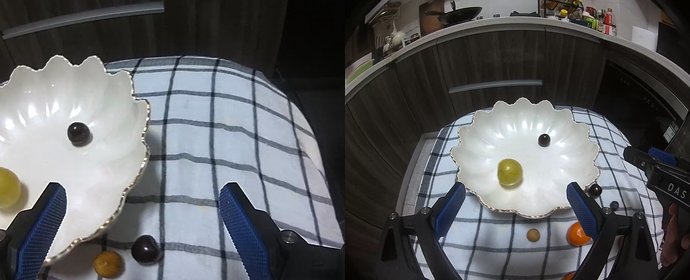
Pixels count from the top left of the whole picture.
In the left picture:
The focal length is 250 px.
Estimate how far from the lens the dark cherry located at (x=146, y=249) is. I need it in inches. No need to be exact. Maybe 8 inches.
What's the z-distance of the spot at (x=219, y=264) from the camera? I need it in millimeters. Roughly 214 millimeters.
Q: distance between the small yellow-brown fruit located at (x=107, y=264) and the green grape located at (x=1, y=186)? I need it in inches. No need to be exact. ~5 inches
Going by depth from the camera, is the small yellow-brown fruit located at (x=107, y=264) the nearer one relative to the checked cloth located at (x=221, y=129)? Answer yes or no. Yes
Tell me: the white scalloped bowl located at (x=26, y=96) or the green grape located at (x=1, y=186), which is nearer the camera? The green grape is closest.
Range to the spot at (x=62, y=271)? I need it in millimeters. I'd estimate 211 millimeters.
